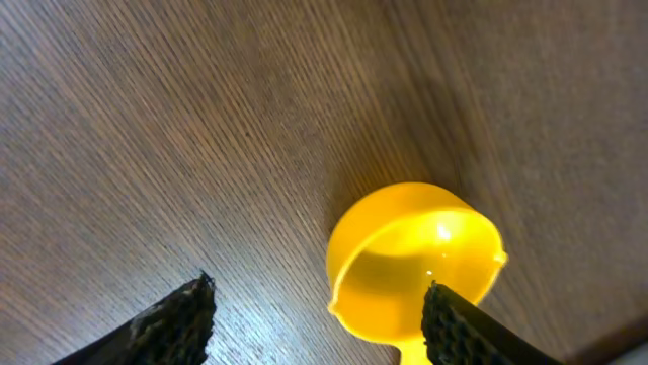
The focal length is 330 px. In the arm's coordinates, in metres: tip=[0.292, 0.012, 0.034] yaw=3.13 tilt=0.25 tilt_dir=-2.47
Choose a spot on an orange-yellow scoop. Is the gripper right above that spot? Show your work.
Orange-yellow scoop: pixel (412, 238)
Where the gripper would land: (300, 231)
Gap right in the image: about 0.049 m
Gap up in the image: about -0.005 m
Image right, in the arm's axes = (cos(yaw), sin(yaw)) = (cos(3.13), sin(3.13)) = (-1.000, 0.012)
Image up, in the arm's axes = (-sin(yaw), cos(yaw)) = (-0.012, -1.000)
Move = gap right * image right + gap up * image up = 0.049 * (-1.000, 0.012) + (-0.005) * (-0.012, -1.000) = (-0.049, 0.006) m
New position = tip + move = (0.292, 0.012) + (-0.049, 0.006) = (0.243, 0.018) m
Length of the move = sqrt((-0.049)^2 + 0.006^2) = 0.049 m
Lined up (within 0.02 m)? 0.049 >= 0.02, so no
